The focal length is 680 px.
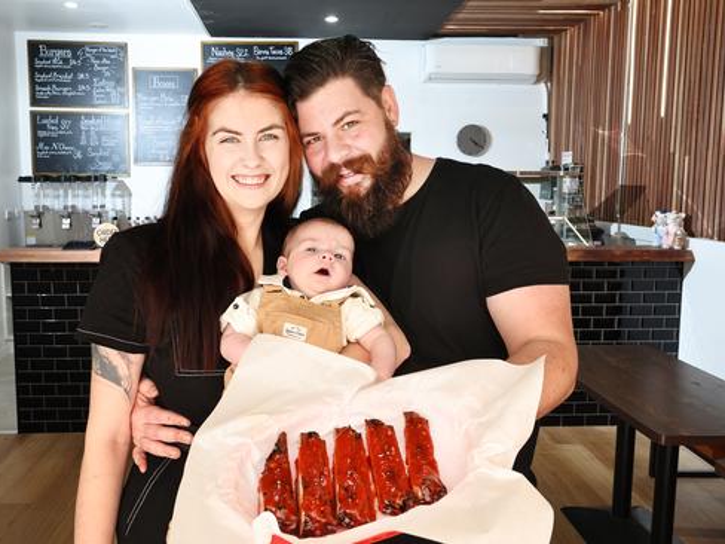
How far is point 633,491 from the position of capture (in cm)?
367

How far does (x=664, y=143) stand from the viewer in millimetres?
4603

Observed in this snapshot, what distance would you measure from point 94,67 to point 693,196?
5204 mm

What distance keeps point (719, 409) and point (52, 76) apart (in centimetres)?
613

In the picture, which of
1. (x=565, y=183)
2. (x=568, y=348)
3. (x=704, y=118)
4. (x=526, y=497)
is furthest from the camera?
(x=565, y=183)

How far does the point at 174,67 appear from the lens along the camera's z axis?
6.37 metres

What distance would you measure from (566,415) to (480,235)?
136 inches

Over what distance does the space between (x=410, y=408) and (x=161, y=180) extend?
5.91 m

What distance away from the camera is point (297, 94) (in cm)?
154

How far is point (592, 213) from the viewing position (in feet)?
19.0

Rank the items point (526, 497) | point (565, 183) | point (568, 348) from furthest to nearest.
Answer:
point (565, 183) > point (568, 348) > point (526, 497)

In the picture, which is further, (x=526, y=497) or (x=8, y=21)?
(x=8, y=21)

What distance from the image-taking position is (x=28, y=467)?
3.74 meters

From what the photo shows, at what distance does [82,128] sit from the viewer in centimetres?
633

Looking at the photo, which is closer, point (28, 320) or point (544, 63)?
point (28, 320)

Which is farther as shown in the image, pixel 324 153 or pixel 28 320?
pixel 28 320

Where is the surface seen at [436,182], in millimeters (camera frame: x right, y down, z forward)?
(168, -207, 1568)

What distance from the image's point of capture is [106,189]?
6.38m

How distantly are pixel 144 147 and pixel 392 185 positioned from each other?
5.43 meters

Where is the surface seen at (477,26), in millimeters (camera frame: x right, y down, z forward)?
(1019, -2184, 6068)

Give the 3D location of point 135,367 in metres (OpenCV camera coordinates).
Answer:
(-0.49, 0.21, 1.44)

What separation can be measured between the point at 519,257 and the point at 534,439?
1.33 ft

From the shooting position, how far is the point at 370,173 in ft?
5.06
